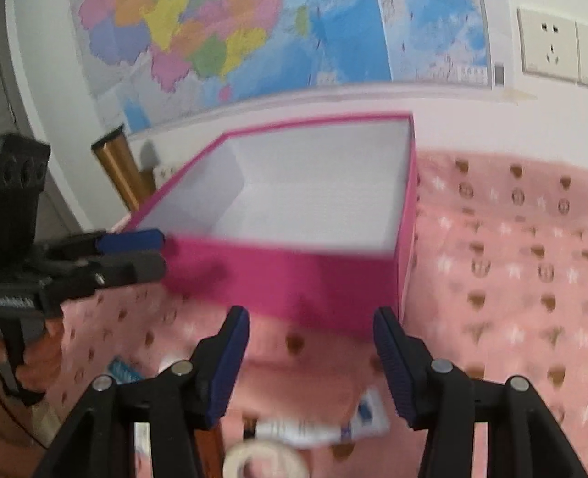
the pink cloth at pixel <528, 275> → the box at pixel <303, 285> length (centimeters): 22.5
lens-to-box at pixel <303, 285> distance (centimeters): 20.1
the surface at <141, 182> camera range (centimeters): 54.5
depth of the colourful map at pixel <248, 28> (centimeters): 33.0
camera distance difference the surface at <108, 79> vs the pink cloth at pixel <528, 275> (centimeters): 30.6
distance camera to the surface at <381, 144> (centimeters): 34.2
